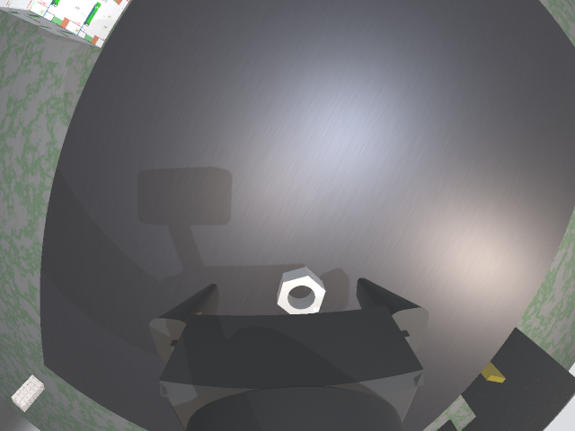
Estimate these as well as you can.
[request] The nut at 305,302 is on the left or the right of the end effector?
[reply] right
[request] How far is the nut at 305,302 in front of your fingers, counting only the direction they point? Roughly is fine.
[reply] approx. 2cm
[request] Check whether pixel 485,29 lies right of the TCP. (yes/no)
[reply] yes
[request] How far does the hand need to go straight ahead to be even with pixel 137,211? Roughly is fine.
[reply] approx. 3cm
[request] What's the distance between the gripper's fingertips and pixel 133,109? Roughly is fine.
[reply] approx. 18cm
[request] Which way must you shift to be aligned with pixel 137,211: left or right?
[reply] left
